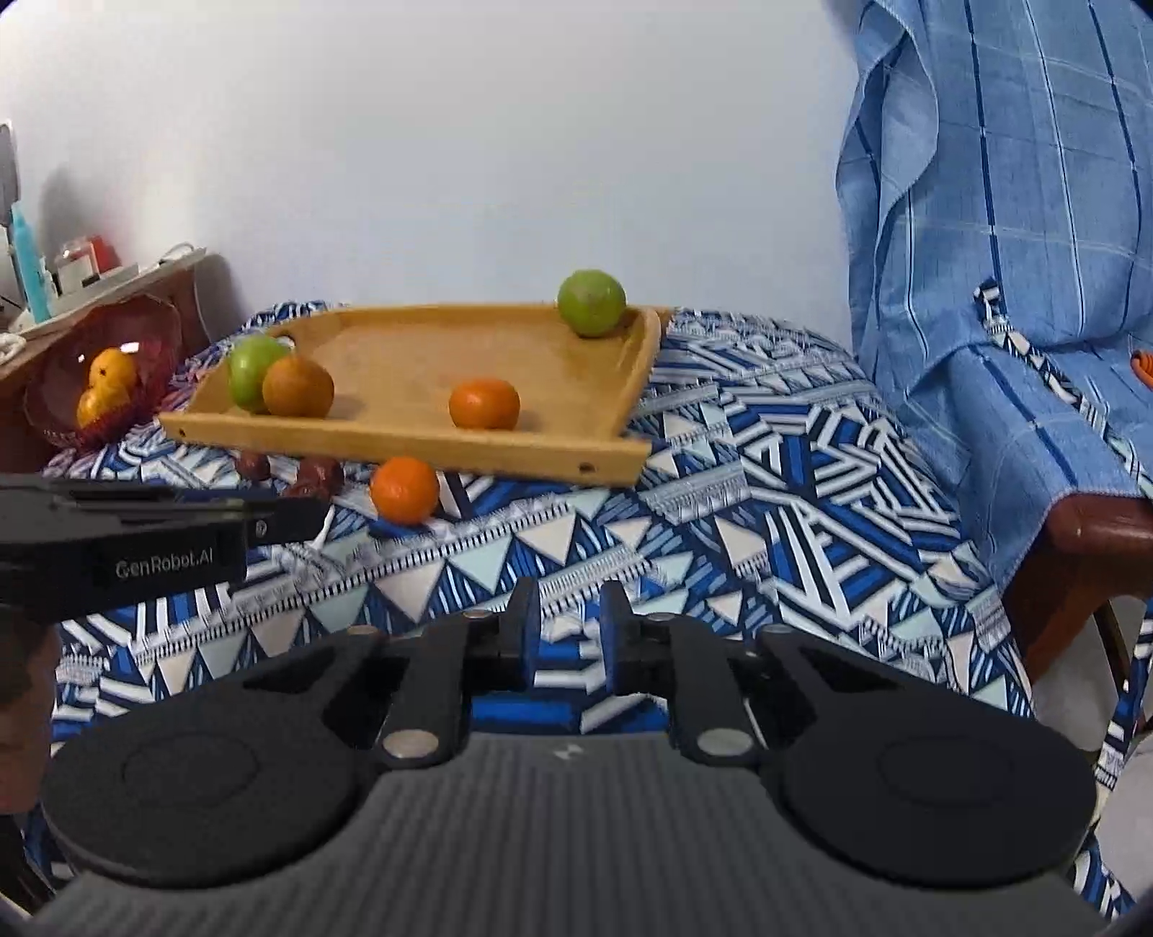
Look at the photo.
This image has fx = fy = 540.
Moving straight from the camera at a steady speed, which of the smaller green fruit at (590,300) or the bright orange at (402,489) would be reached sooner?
the bright orange
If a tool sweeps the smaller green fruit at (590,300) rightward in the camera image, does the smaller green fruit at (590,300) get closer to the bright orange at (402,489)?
no
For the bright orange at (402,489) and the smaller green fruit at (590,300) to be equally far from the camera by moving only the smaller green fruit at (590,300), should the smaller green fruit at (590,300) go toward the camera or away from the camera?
toward the camera
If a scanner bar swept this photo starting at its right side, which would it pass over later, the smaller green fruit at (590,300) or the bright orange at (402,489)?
the bright orange
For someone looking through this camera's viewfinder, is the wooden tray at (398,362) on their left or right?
left
